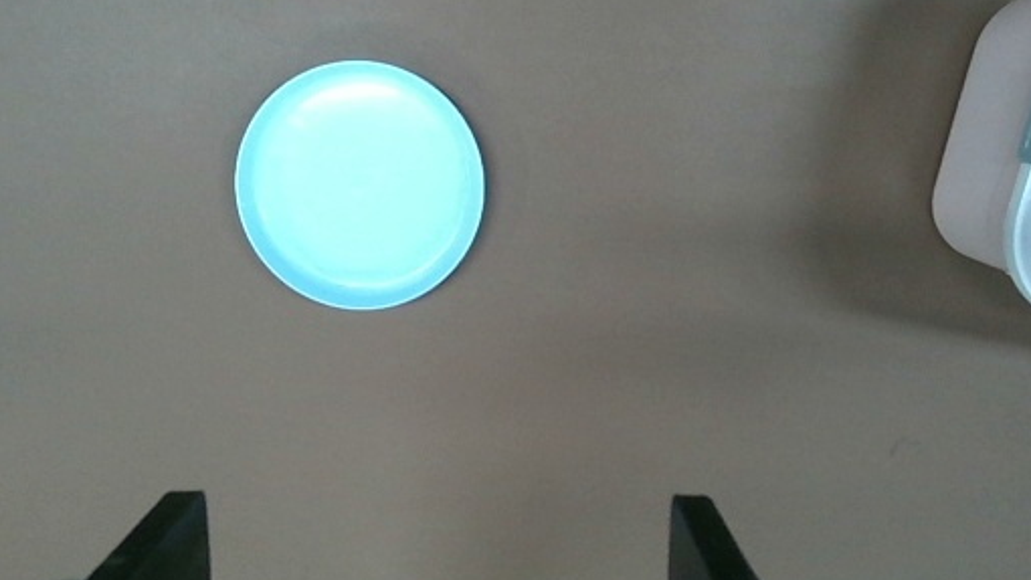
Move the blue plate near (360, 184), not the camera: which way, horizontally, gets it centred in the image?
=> Right
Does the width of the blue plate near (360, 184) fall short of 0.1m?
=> No
